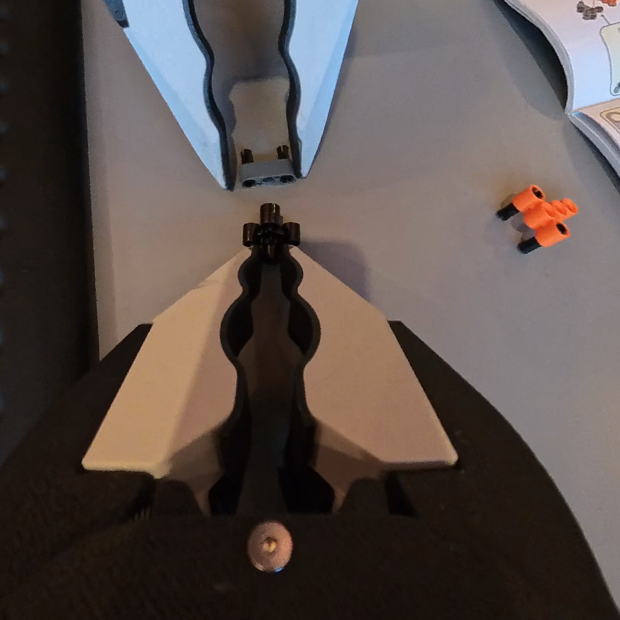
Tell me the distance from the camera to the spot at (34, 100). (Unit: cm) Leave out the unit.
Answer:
14.0
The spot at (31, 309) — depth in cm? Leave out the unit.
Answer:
12.3
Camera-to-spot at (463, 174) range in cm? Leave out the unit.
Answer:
16.7
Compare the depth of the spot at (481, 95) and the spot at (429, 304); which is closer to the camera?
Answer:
spot at (429, 304)
